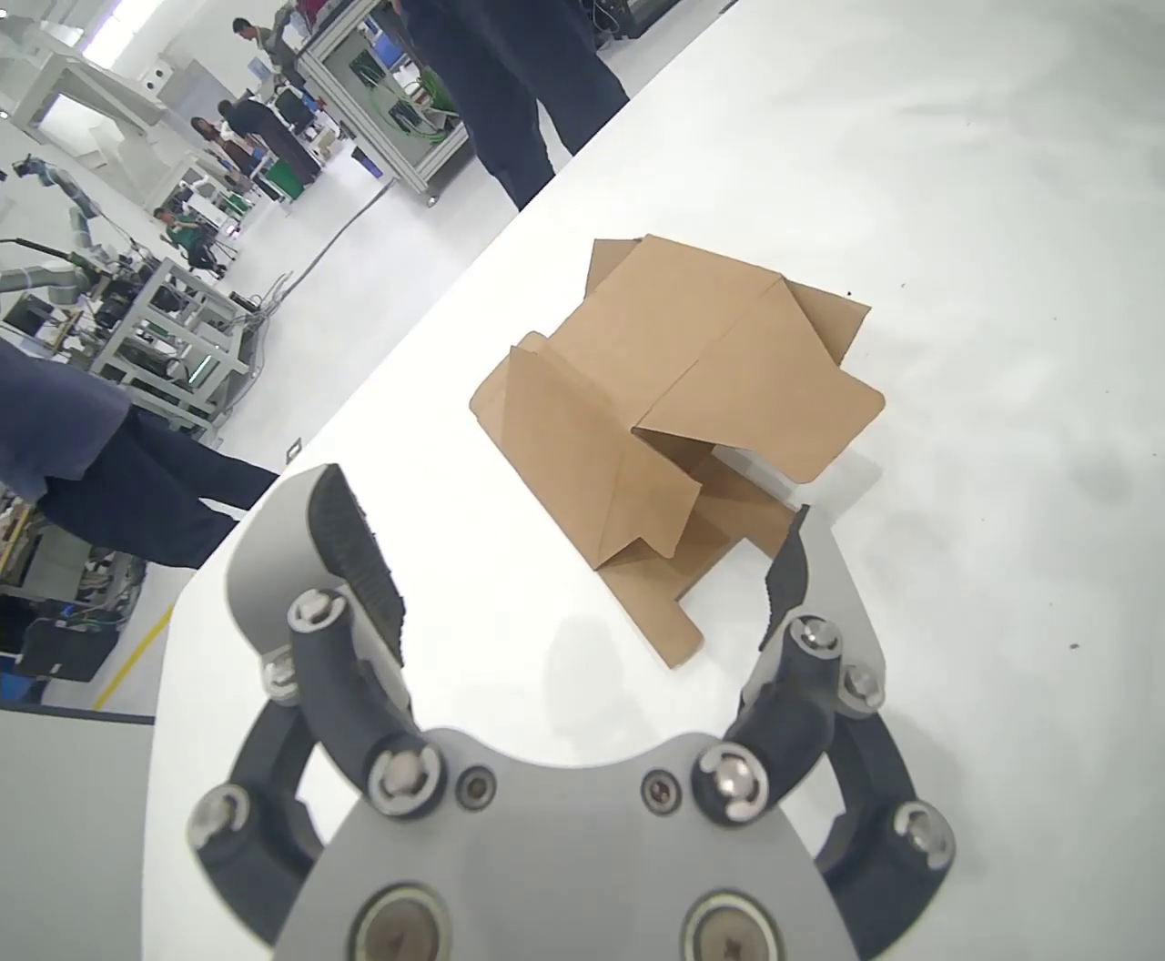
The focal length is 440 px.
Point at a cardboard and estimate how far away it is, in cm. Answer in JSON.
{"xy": [685, 351], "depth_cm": 16.7}
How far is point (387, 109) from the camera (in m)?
2.251
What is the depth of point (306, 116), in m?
4.593
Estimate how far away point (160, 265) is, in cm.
299.8
